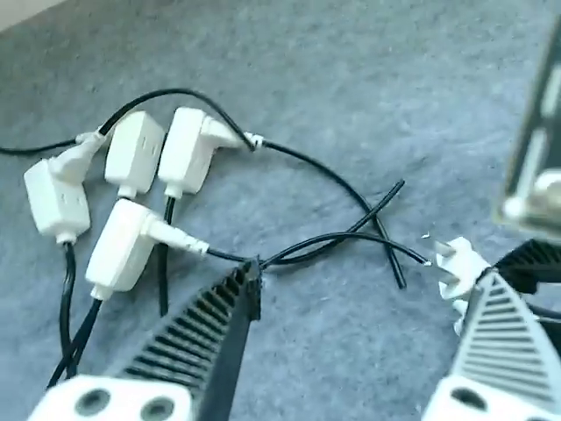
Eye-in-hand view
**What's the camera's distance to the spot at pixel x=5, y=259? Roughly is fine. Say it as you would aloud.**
twenty-seven centimetres

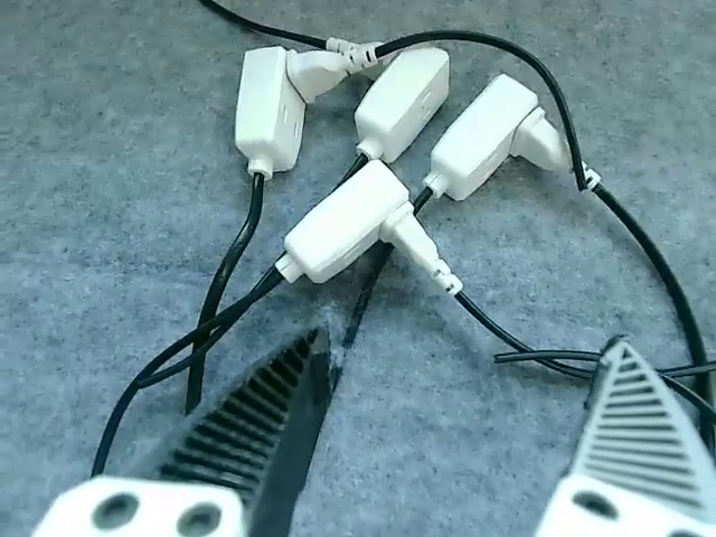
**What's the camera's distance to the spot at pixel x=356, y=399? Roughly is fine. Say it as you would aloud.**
twenty centimetres

